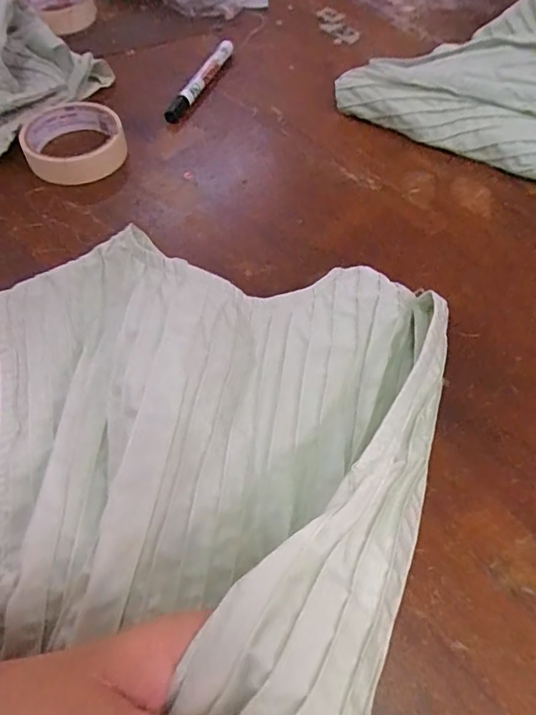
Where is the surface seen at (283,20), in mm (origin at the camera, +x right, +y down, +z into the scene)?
(19, -409, 618)

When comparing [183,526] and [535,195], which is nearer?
[183,526]

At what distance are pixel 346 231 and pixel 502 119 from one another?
185 mm

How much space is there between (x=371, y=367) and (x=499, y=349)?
4.02 inches

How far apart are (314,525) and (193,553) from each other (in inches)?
2.99

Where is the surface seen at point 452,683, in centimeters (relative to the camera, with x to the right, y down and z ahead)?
(9.2, 16.2, 25.2)

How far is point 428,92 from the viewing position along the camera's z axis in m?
0.47

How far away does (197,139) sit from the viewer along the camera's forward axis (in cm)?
49.3

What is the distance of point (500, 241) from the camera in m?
0.41

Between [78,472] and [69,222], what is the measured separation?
9.44 inches

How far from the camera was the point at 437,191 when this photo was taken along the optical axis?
1.464ft

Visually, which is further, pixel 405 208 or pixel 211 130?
pixel 211 130

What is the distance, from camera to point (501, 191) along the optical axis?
0.45 metres

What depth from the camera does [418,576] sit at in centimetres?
27.9

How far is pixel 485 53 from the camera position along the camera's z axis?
0.48m

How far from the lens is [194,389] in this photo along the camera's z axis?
0.954 feet

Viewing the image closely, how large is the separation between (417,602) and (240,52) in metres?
0.58

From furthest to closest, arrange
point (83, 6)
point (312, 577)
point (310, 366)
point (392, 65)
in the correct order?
point (83, 6), point (392, 65), point (310, 366), point (312, 577)

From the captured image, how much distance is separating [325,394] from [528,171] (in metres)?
0.30

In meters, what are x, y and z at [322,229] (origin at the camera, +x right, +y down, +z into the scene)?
(0.045, -0.107, 0.423)

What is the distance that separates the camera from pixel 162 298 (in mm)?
313

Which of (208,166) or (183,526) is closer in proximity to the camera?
(183,526)

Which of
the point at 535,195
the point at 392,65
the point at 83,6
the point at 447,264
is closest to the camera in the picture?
the point at 447,264
